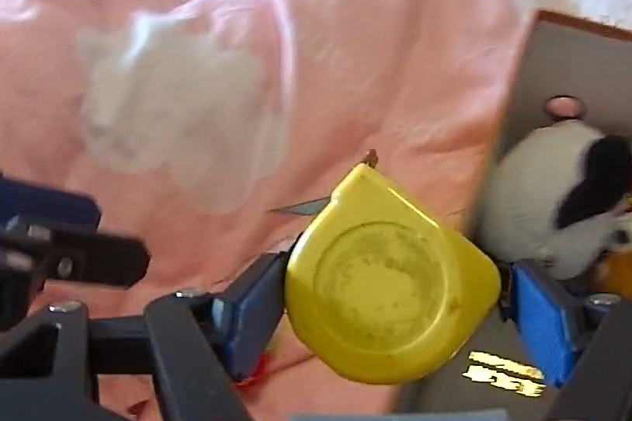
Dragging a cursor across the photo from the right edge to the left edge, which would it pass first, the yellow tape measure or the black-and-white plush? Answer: The black-and-white plush
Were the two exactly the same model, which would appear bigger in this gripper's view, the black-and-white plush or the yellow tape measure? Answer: The yellow tape measure
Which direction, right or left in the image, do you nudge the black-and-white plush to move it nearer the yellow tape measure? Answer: Left
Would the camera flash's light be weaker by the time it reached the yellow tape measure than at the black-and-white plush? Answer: No
